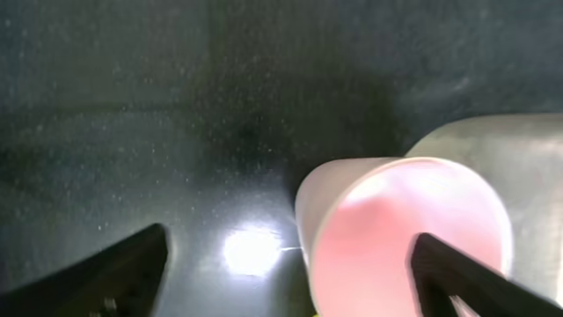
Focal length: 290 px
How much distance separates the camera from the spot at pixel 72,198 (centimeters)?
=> 15.6 centimeters
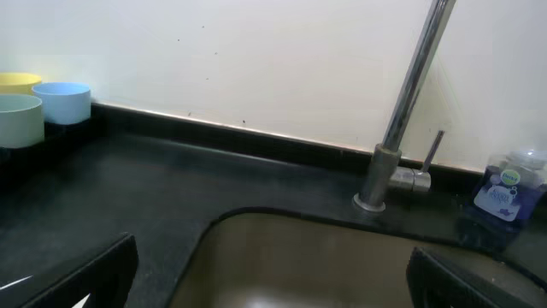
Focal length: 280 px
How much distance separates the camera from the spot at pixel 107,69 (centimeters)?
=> 47.2 centimeters
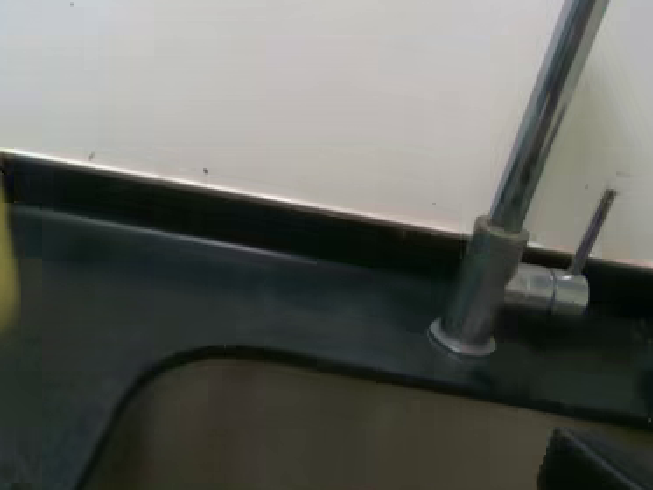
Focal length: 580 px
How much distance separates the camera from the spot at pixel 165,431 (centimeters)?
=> 33.3 centimeters
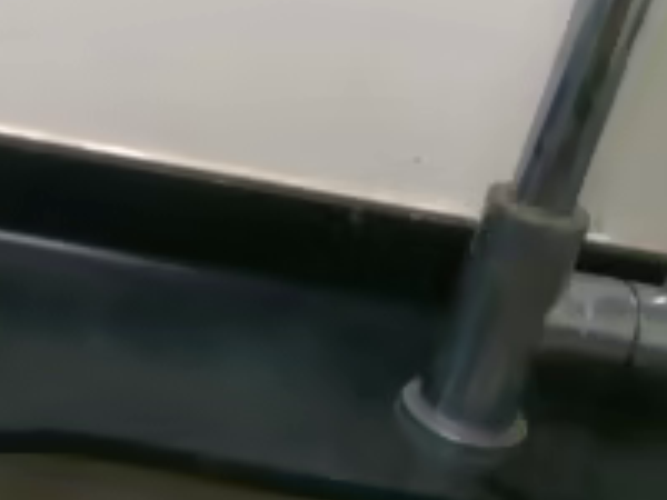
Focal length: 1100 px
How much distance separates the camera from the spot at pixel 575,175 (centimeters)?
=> 40.1 centimeters
